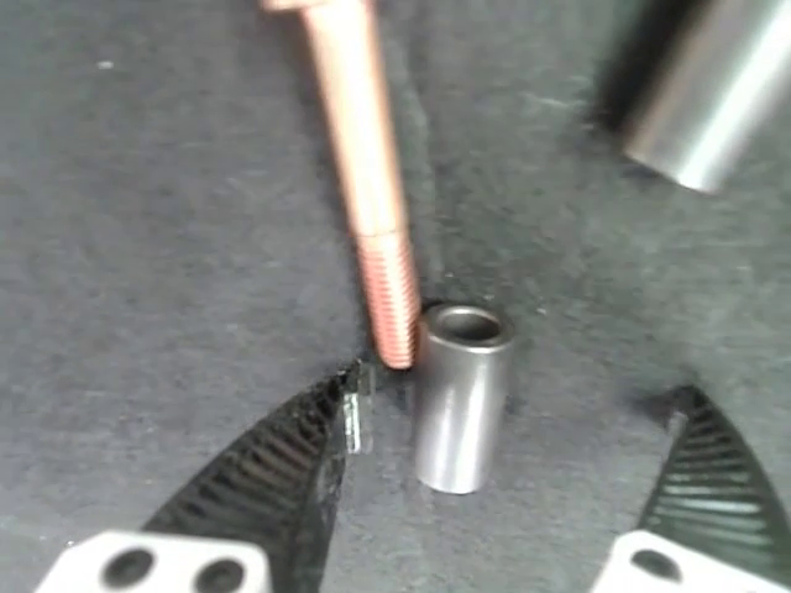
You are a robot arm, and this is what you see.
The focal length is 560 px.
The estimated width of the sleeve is 2 cm.
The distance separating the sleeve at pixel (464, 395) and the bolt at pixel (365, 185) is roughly 5 cm.
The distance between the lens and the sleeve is 12 cm.
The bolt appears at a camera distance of 10 cm.
